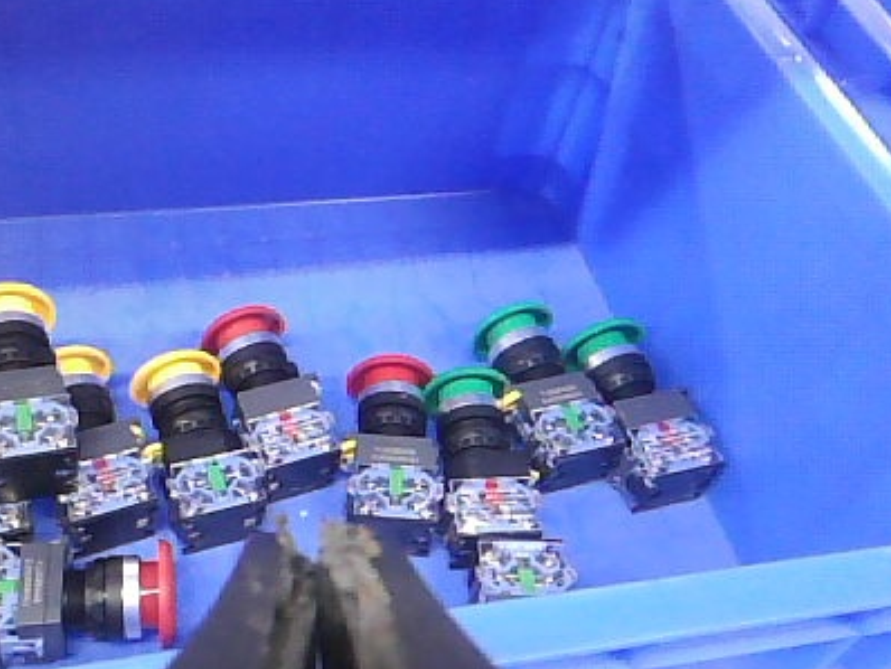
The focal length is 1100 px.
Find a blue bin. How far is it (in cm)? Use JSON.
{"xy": [388, 110], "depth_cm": 51.9}
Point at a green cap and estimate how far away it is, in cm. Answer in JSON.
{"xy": [612, 334], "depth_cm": 47.6}
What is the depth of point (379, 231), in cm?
54.8
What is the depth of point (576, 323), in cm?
52.0
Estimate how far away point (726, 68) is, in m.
0.42
